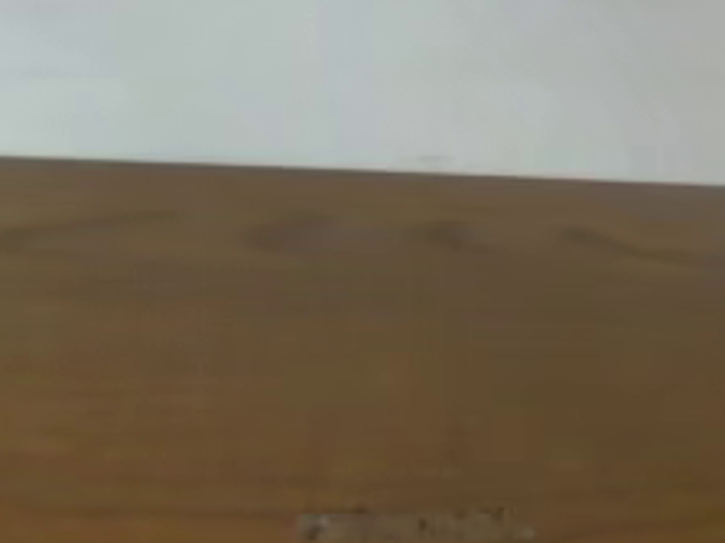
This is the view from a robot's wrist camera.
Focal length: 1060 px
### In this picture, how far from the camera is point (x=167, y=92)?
580 mm

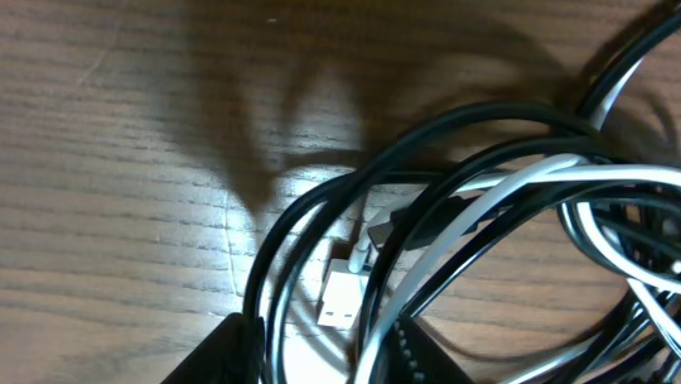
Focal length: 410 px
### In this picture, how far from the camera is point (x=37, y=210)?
110 mm

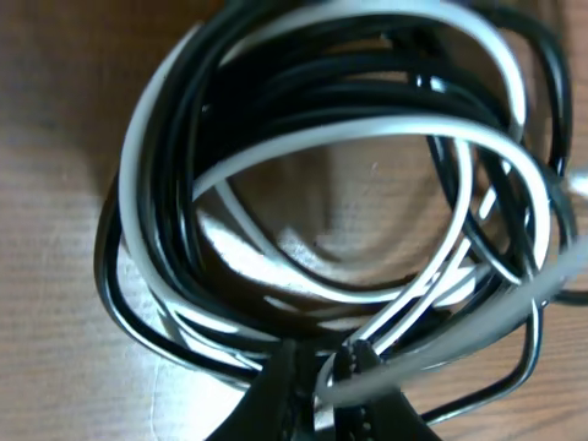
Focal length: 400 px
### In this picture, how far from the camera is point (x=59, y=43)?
75 mm

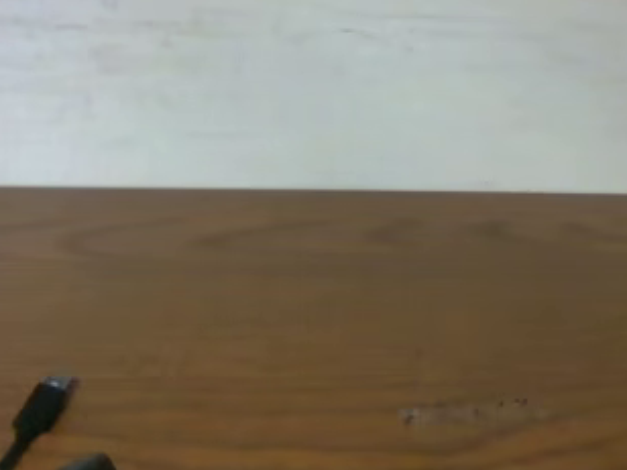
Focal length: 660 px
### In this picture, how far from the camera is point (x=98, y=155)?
618 mm

